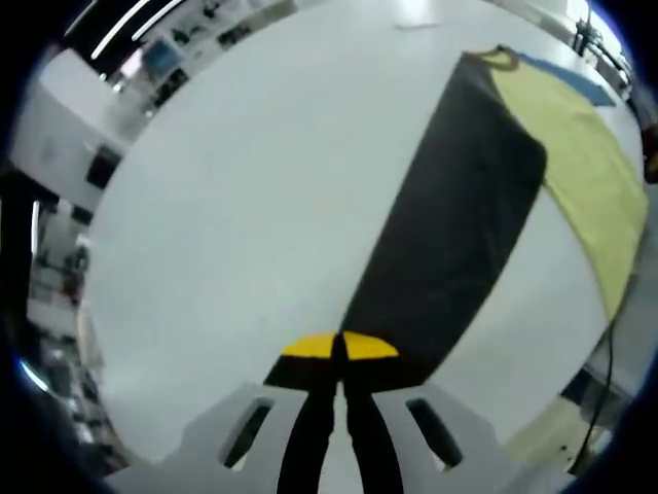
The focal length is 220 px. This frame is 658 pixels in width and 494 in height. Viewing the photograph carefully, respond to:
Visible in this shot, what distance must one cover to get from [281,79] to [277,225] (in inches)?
11.05

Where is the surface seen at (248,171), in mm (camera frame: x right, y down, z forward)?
(-109, -85, 243)

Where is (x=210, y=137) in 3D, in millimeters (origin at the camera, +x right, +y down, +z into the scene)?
(-219, -178, 301)

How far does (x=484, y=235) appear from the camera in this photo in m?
0.15

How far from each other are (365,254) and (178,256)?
0.824 ft

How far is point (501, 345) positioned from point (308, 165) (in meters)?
0.25

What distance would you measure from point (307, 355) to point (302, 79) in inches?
14.31

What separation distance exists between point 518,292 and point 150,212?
0.55m

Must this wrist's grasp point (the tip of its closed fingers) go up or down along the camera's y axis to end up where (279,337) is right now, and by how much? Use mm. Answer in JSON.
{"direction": "down", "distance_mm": 35}

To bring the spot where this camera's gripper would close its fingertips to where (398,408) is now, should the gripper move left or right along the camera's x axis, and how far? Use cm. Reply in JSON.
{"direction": "right", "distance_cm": 2.1}

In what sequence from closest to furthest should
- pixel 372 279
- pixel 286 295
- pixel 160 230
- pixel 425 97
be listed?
pixel 372 279
pixel 286 295
pixel 425 97
pixel 160 230

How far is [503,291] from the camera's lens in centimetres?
13.7

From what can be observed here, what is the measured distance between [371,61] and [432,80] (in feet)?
0.35

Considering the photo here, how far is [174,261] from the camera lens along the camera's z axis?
24.4cm

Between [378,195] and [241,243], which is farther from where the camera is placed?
[241,243]

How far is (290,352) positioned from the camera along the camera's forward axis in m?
0.09

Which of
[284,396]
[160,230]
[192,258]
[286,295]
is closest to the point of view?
[284,396]

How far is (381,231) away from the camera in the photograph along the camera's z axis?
177mm

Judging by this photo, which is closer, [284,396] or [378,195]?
[284,396]

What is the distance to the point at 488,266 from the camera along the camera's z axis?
0.15m

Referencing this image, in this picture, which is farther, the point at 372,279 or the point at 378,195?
the point at 378,195

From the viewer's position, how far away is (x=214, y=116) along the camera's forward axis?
32.2 cm

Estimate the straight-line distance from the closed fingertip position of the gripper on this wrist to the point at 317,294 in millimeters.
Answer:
57

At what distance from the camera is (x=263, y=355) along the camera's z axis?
17.6cm

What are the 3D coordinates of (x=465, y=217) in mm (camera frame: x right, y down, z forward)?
(108, -20, 162)

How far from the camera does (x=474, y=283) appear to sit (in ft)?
0.48

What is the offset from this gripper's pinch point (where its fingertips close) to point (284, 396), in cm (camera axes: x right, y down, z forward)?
(-1.4, 0.0, -6.8)
